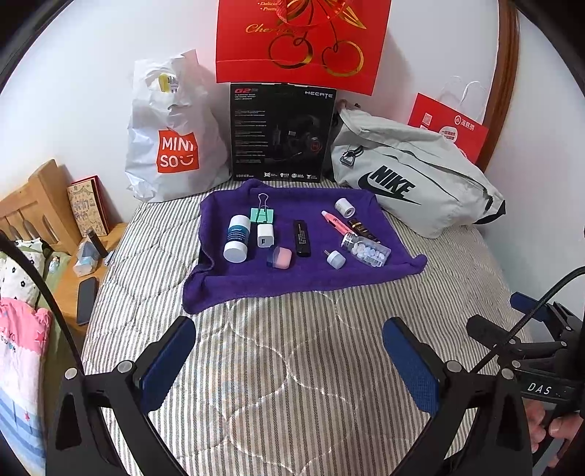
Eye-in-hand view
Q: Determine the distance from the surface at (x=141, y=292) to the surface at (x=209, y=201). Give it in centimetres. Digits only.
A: 20.7
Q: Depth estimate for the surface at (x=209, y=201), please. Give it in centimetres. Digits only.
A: 39.5
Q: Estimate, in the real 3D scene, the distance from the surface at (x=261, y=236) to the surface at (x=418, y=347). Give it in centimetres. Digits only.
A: 30.0
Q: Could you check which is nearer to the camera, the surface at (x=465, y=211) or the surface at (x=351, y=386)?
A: surface at (x=351, y=386)
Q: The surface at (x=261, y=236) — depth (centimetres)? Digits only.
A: 35.4
